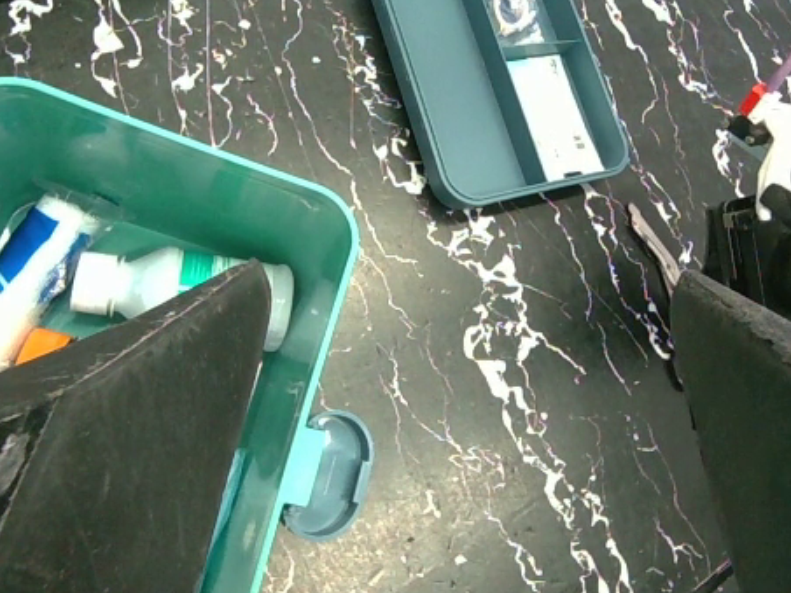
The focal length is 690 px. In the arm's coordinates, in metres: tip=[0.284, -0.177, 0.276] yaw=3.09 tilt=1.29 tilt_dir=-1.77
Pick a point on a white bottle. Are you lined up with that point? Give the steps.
White bottle: at (111, 284)
Going straight down, the gripper lands at: (301, 366)
Gap right in the picture ≈ -0.075 m
Gap up in the picture ≈ 0.041 m
Picture right, in the arm's axes = (cos(yaw), sin(yaw)) = (cos(3.09), sin(3.09)) = (-0.999, 0.052)
Picture up, in the arm's axes = (-sin(yaw), cos(yaw)) = (-0.052, -0.999)
Move = gap right * picture right + gap up * picture up = -0.075 * (-0.999, 0.052) + 0.041 * (-0.052, -0.999) = (0.073, -0.045) m
Goal = tip + move = (0.284, -0.177) + (0.073, -0.045) = (0.357, -0.222) m
Distance to move = sqrt(0.073^2 + (-0.045)^2) = 0.086 m
Lined up (within 0.02 m)? 0.086 >= 0.02, so no
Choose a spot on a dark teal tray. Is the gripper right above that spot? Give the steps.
Dark teal tray: at (448, 60)
Going straight down, the gripper lands at: (301, 366)
Gap right in the picture ≈ 0.107 m
Gap up in the picture ≈ 0.234 m
Picture right, in the arm's axes = (cos(yaw), sin(yaw)) = (cos(3.09), sin(3.09)) = (-0.999, 0.052)
Picture up, in the arm's axes = (-sin(yaw), cos(yaw)) = (-0.052, -0.999)
Move = gap right * picture right + gap up * picture up = 0.107 * (-0.999, 0.052) + 0.234 * (-0.052, -0.999) = (-0.119, -0.228) m
Goal = tip + move = (0.284, -0.177) + (-0.119, -0.228) = (0.165, -0.405) m
Distance to move = sqrt((-0.119)^2 + (-0.228)^2) = 0.257 m
Lined up (within 0.02 m)? 0.257 >= 0.02, so no
